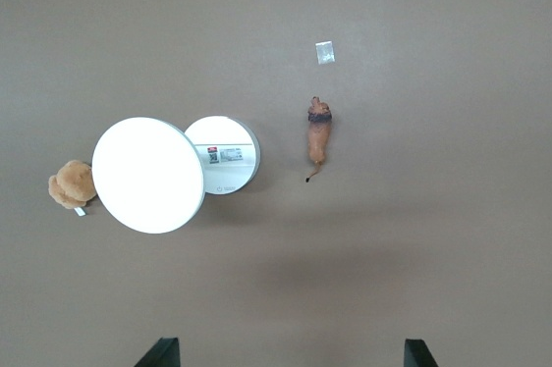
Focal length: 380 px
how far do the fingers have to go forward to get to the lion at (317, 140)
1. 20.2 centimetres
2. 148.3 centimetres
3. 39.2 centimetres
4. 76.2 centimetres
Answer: 3.
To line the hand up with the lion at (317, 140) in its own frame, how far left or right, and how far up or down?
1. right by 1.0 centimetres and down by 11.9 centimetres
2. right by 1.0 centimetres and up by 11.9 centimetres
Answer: 2.
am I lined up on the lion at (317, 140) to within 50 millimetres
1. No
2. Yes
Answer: 1.
